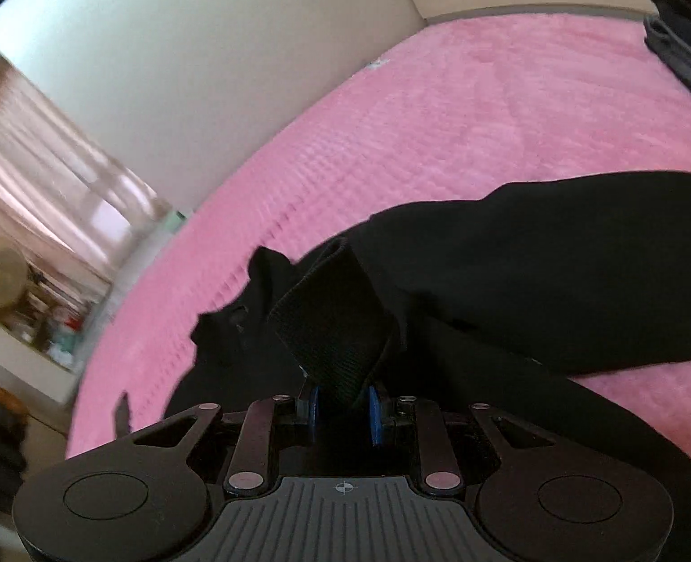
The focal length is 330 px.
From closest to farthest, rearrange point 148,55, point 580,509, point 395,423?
point 580,509 → point 395,423 → point 148,55

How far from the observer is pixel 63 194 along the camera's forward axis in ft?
4.515

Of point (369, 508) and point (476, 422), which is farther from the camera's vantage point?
point (476, 422)

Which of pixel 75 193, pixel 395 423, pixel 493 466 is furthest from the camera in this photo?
pixel 75 193

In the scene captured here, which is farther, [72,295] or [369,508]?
[72,295]

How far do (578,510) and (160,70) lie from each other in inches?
47.62

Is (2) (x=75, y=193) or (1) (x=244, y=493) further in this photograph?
(2) (x=75, y=193)

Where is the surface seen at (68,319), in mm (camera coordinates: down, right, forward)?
(236, -1958, 1731)

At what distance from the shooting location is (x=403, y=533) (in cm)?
4.1

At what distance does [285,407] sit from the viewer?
0.093 meters

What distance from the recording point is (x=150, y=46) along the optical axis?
71.7 centimetres

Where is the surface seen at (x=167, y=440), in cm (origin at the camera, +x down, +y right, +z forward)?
(4.0, -4.6, 6.9)

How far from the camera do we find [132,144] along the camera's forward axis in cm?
87.2

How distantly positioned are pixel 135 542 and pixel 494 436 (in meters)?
0.079

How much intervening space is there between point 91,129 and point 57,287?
1.459m

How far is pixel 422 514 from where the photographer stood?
0.046m

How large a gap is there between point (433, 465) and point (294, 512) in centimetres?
3.0

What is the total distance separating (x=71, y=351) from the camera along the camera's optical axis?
1663 millimetres

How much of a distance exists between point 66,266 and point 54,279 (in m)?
0.148

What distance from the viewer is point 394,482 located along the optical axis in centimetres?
5.5

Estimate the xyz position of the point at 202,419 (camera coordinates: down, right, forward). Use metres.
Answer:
(0.036, -0.038, 0.077)

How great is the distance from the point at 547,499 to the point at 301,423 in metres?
0.070

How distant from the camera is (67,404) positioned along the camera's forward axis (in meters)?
1.426
